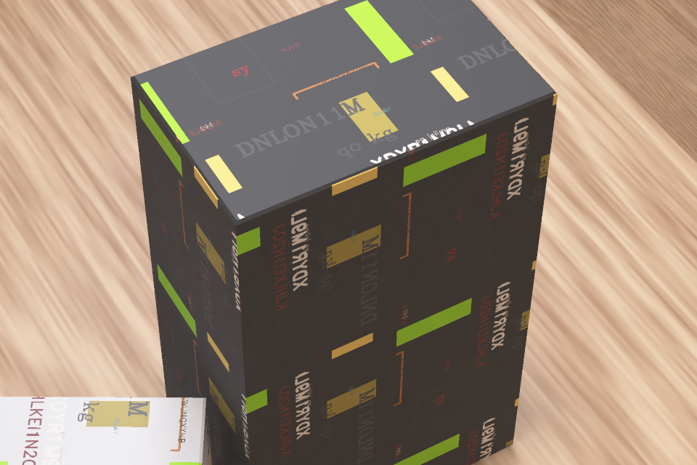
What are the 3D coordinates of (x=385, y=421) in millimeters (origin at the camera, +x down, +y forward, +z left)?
(58, 561, -11)

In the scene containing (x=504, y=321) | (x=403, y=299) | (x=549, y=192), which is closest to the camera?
(x=403, y=299)

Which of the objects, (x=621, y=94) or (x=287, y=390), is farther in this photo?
(x=621, y=94)

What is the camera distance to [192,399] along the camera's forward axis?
535 millimetres

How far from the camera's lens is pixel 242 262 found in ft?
1.545

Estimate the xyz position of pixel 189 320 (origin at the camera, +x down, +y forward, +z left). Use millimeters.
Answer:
(26, 537, 47)

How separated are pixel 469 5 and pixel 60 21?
286 mm

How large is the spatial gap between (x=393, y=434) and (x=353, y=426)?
20 millimetres

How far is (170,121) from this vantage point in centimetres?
48.3

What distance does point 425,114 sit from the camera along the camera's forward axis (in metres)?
0.485

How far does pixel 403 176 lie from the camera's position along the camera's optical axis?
481 millimetres

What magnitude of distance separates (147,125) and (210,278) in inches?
1.79

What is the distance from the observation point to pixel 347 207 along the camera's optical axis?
47.8 centimetres

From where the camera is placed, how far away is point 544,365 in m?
0.637

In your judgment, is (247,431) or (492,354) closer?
(247,431)

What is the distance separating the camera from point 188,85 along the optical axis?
49.2 cm

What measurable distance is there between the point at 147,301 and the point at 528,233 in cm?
17.8

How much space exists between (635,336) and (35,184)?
23.2 cm

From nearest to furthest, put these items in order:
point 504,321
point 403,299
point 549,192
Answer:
point 403,299 < point 504,321 < point 549,192

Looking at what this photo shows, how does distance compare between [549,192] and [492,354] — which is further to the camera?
[549,192]

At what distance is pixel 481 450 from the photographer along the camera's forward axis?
605mm

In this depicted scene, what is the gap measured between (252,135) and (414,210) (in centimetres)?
4.9

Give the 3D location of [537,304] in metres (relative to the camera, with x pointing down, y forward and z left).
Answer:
(0.026, 0.655, -0.068)
